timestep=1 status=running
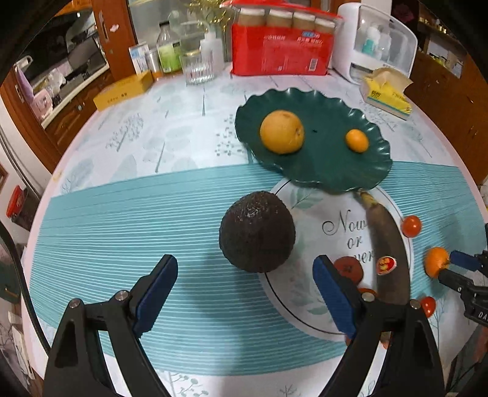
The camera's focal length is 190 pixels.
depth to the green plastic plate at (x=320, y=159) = 22.5 cm
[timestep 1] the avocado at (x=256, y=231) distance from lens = 12.4 cm
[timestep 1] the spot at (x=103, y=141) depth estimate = 29.4 cm
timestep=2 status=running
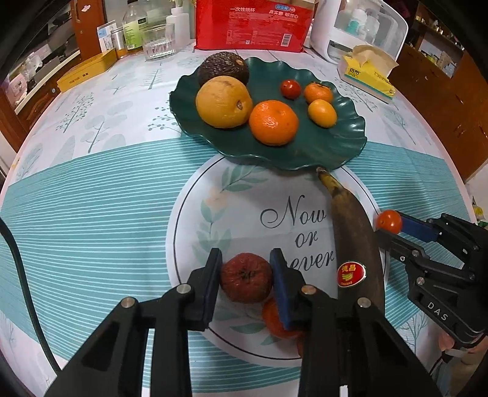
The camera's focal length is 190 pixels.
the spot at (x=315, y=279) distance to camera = 12.7 cm
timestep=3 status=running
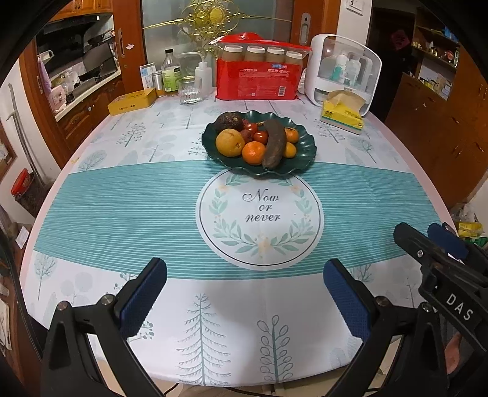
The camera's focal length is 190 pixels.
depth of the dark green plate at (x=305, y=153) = 36.0 cm
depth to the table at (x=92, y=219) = 26.1 cm
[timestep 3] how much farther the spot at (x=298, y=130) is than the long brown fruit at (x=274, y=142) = 9.9 cm
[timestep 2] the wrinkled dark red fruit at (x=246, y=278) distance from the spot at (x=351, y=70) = 44.0 cm
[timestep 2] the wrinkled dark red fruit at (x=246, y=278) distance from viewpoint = 10.0 cm
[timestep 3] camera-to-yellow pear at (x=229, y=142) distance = 32.2 cm
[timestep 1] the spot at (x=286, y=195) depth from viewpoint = 20.4 cm
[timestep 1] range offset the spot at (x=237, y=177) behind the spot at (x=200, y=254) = 4.7 cm
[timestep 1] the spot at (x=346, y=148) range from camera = 23.5 cm
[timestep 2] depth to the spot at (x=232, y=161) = 16.8 cm
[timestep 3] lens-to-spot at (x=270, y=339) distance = 17.7 cm
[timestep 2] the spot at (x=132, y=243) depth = 12.7 cm
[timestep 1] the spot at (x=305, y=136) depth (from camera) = 24.7 cm
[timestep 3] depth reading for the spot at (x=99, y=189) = 30.4 cm
